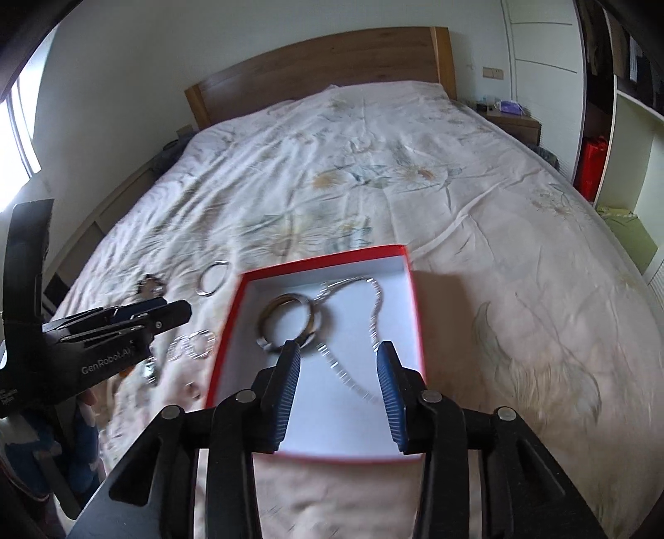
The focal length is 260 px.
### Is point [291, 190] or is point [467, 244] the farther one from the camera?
Point [291, 190]

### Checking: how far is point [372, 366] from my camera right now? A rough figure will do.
23cm

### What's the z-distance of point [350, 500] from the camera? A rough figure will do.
15cm

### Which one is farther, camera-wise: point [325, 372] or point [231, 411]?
Point [325, 372]

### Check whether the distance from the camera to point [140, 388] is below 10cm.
No

